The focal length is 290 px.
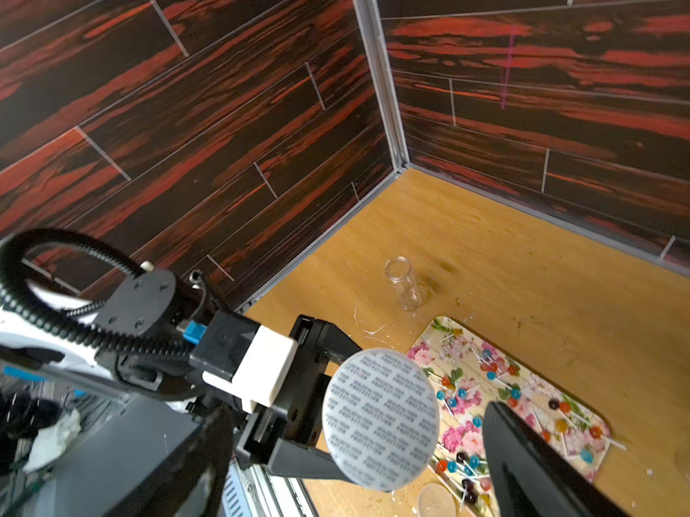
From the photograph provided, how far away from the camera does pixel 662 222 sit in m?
0.48

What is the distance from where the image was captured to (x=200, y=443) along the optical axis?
2.91 inches

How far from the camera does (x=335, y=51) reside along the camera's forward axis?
2.327 feet

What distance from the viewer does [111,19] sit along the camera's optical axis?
0.48 metres

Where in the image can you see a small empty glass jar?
[404,285]

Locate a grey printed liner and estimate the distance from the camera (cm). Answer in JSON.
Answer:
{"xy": [381, 418], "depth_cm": 12.0}

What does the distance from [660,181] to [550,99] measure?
21.1cm

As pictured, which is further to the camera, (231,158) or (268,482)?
(231,158)

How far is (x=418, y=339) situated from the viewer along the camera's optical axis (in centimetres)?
57.7

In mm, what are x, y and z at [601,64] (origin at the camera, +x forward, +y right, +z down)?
(412, 378, -268)

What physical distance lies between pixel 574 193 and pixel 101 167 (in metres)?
0.93

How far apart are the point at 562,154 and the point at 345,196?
0.57 m

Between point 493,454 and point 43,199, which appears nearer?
point 493,454

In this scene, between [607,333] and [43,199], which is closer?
[607,333]

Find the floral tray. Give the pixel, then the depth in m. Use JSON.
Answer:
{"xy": [441, 324], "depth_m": 0.579}

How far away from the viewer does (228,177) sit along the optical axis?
70.3 cm

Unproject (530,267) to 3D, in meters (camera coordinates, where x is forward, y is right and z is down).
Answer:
(0.588, 0.386, 0.017)

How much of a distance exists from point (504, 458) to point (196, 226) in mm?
759

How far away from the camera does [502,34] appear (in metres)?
0.49

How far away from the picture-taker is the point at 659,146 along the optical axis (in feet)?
1.37
